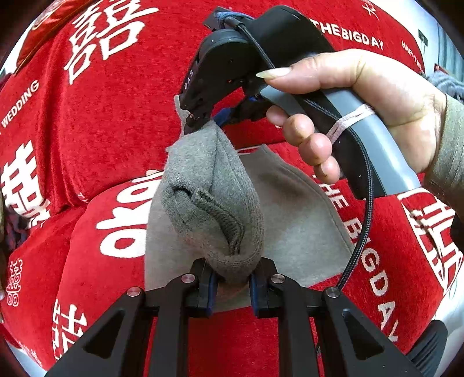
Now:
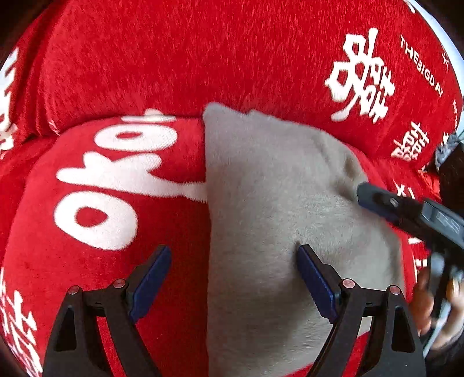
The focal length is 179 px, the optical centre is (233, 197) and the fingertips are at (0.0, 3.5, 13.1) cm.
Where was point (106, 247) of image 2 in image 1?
[136, 255]
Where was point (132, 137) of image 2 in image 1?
[142, 191]
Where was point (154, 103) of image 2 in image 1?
[149, 166]
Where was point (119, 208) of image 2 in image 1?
[141, 233]
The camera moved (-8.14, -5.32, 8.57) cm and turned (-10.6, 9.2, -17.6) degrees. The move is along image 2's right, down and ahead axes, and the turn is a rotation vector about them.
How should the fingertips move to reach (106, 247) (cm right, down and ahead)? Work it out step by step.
In image 1: (136, 255)
Lens distortion: too large to triangulate
Depth by eye ≈ 13.0 cm
Right of the camera ≈ -11.6 cm
Down from the camera ≈ 4.5 cm
From the fingertips = (right, down, depth) - fingertips = (-11.6, 4.5, 13.0) - (0.0, 3.5, 13.1) = (-11.6, 1.0, -0.1) cm
Between the fingers? no
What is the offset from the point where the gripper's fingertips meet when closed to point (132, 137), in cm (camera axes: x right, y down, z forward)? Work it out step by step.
In image 1: (142, 191)
Lens distortion: too large to triangulate
Depth by eye ≈ 21.7 cm
Right of the camera ≈ -14.3 cm
Down from the camera ≈ -8.6 cm
From the fingertips = (right, down, depth) - fingertips = (-14.3, -8.6, 21.7) - (0.0, 3.5, 13.1) = (-14.3, -12.1, 8.6) cm
Between the fingers? no
